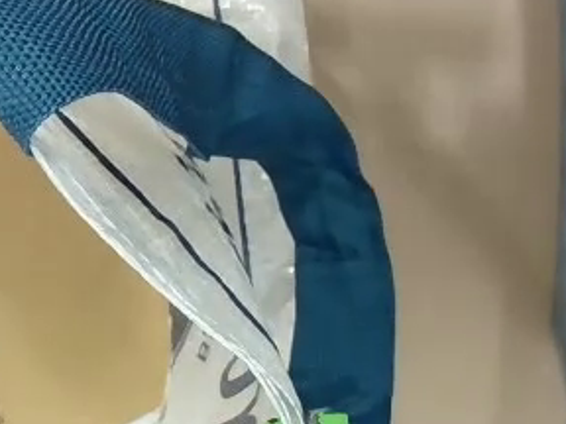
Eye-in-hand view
direct distance point column 8, row 377–point column 327, row 87 (centimeters): 20
distance from camera to point column 403, row 346 (centimeters): 35
point column 8, row 377 z distance from camera (centimeters): 26
distance point column 327, row 69 to point column 403, row 346 (centimeters): 14
point column 327, row 87 depth (from camera) (centimeters): 34
spatial distance point column 435, row 20 to point column 366, row 122 (centimeters): 6
point column 323, row 87 distance to camera (centimeters): 34
point column 327, row 69 camera depth (centimeters): 34
